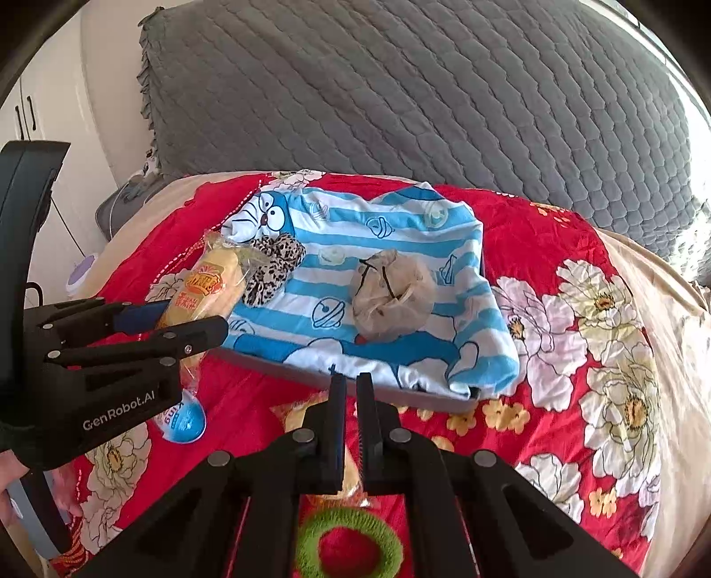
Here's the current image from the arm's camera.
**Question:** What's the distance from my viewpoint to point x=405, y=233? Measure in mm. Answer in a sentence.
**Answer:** Point x=405, y=233 lies at roughly 329 mm from the camera.

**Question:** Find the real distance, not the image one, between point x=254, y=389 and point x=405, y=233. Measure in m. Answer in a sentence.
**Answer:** Point x=405, y=233 lies at a distance from point x=254, y=389 of about 0.250 m.

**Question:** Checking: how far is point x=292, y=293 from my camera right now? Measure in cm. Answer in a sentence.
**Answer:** Point x=292, y=293 has a depth from the camera of 29.6 cm.

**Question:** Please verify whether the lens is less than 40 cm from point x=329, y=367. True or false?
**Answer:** true

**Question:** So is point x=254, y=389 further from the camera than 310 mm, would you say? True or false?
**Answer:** false

